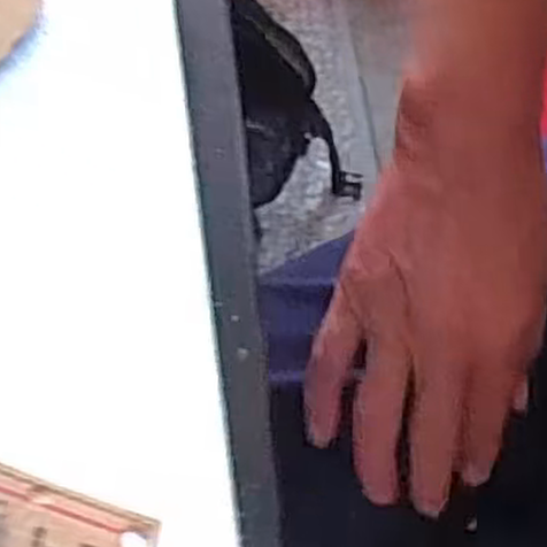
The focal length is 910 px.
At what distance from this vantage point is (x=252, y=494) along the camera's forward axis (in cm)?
23.5

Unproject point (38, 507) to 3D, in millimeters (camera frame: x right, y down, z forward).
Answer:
(-46, 45, 199)

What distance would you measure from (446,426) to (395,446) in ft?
0.073

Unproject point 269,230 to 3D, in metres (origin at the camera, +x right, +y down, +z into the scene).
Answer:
(-0.003, -0.053, 1.100)

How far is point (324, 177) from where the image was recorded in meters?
1.086

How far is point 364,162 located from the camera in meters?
1.101

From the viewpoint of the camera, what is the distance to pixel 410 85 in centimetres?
34.2

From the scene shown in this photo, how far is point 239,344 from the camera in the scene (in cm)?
24.7

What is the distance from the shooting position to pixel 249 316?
252mm

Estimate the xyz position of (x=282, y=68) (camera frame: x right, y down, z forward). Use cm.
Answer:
(0.8, -19.0, 83.5)

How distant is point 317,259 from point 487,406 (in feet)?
0.352

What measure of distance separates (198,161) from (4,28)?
0.240 ft

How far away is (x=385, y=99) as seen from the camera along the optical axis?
1141 millimetres

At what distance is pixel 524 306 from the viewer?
1.169ft

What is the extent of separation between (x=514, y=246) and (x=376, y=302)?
0.059 meters

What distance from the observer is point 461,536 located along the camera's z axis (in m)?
0.427
